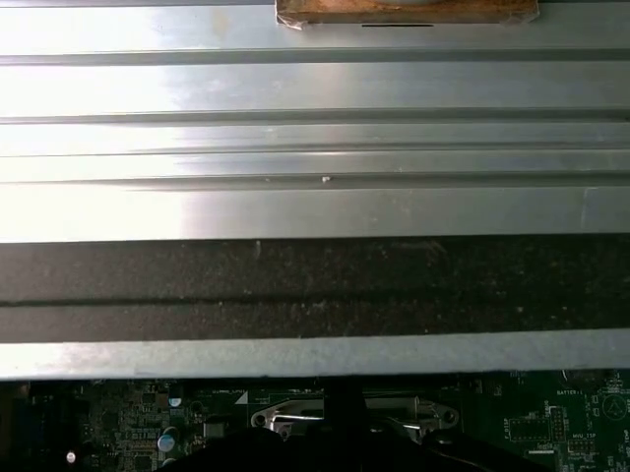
Query: Is distance camera to the spot at (244, 33) smaller than 0.1 m?
(A) Yes
(B) No
Result: (B) No
Query: Work out how far the spot at (32, 136) is from the spot at (244, 33).
(A) 0.144 m
(B) 0.226 m
Result: (A) 0.144 m
Query: Could you check if the spot at (286, 113) is closer to the camera than 0.37 m?
(A) No
(B) Yes
Result: (B) Yes
Query: I want to know how far the spot at (281, 159) is from the camera.
(A) 0.134 m
(B) 0.236 m
Result: (B) 0.236 m
Query: distance from camera to the spot at (32, 46)?
(A) 0.240 m
(B) 0.446 m
Result: (A) 0.240 m
Query: If I drew a straight line from the spot at (549, 194) to the spot at (286, 113), how long would it be?
(A) 0.168 m
(B) 0.346 m
(C) 0.081 m
(D) 0.715 m
Result: (A) 0.168 m
Query: Is the spot at (32, 136) less than 0.14 m from the camera?
(A) No
(B) Yes
Result: (A) No
